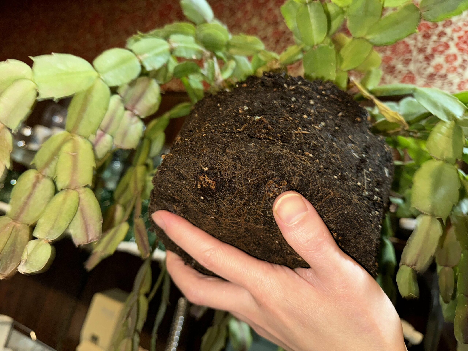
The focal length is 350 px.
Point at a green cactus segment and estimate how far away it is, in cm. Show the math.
Pixel: (62, 75)
Endpoints: (32, 76), (97, 74)
Span in pixels = √((97 − 32)² + (76 − 74)²) = 65 px
Physical span ≈ 3.6 cm
Distance = focal length × physical span ÷ span in pixels = 350 × 3.6 ÷ 65 = 19.4 cm
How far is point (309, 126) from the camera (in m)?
0.21
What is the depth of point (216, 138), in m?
0.20
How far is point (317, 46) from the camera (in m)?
0.23
